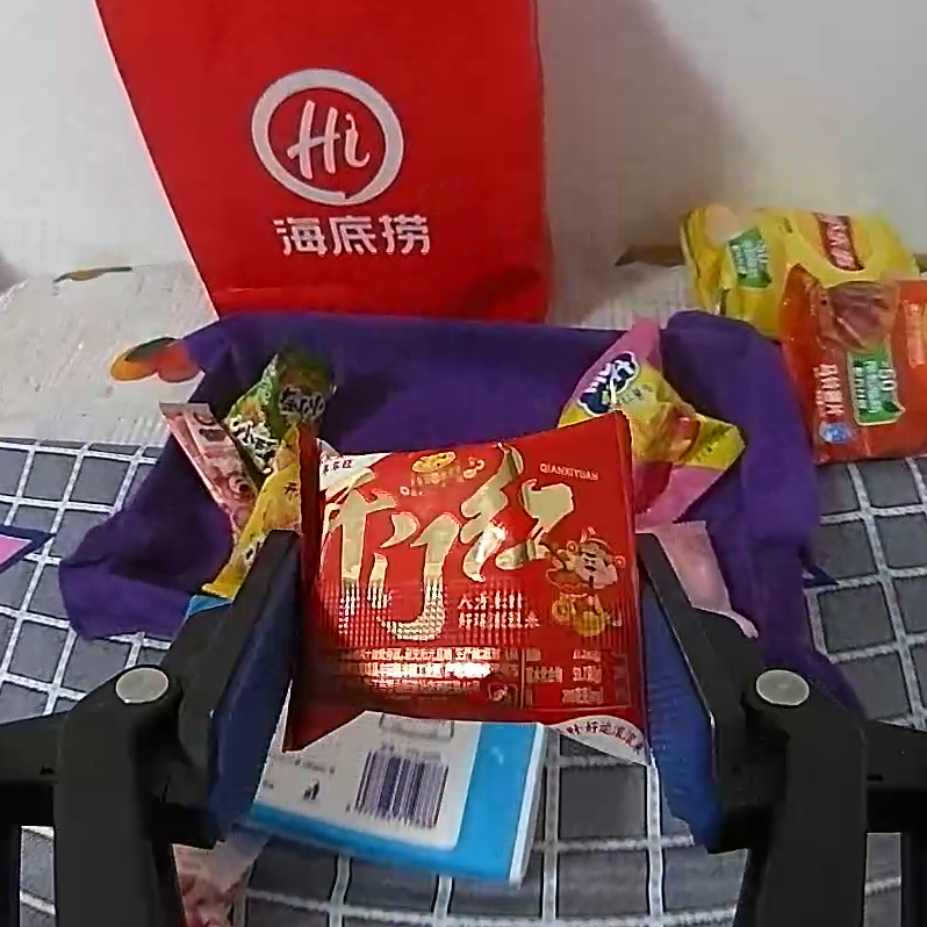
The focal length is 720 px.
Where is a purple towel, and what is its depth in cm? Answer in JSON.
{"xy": [412, 380], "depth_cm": 43.4}
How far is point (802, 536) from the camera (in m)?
0.29
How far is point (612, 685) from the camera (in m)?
0.09
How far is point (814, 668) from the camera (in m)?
0.26
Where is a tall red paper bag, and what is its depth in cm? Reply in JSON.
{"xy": [335, 87], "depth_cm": 34.1}
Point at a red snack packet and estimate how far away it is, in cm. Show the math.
Location: (471, 584)
Opposite edges: (314, 577), (637, 586)
Apparent size = √((637 − 314)² + (586 − 577)²) = 323 px
True size ≈ 4.7 cm
Distance from the camera = focal length × true size / apparent size = 720 × 4.7 / 323 = 10.5 cm
